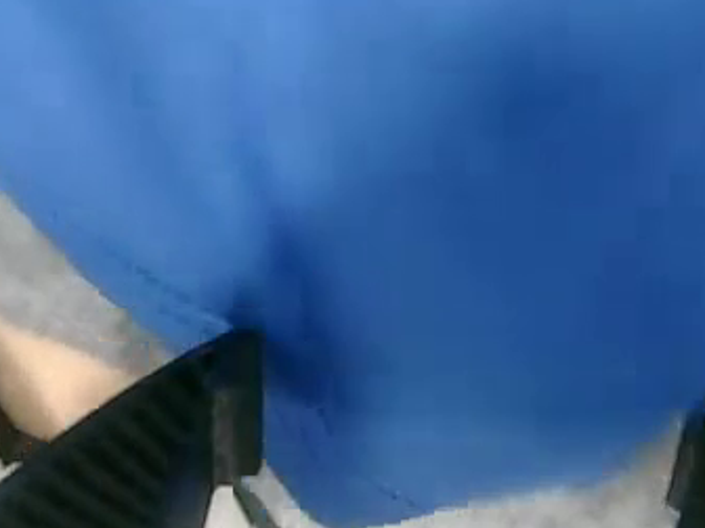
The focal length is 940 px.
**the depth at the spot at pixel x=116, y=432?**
10.6 centimetres.

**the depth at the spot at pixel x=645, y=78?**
10.5 centimetres.

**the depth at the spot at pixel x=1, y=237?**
14.7 centimetres.

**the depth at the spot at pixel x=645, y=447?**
14.5 centimetres.

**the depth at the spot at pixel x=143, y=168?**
13.0 centimetres.

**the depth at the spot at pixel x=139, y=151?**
12.8 centimetres.

